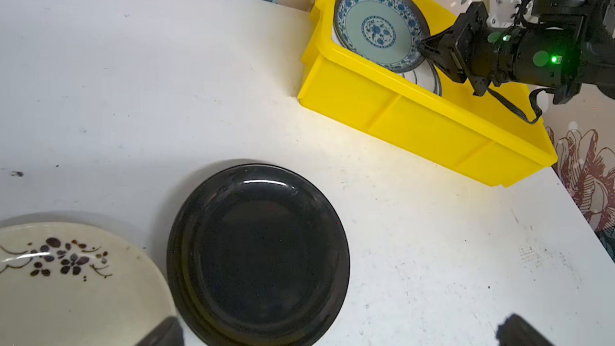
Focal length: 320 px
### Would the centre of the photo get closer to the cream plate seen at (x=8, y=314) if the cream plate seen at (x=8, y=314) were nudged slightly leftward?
no

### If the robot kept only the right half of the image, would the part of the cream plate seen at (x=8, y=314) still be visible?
no

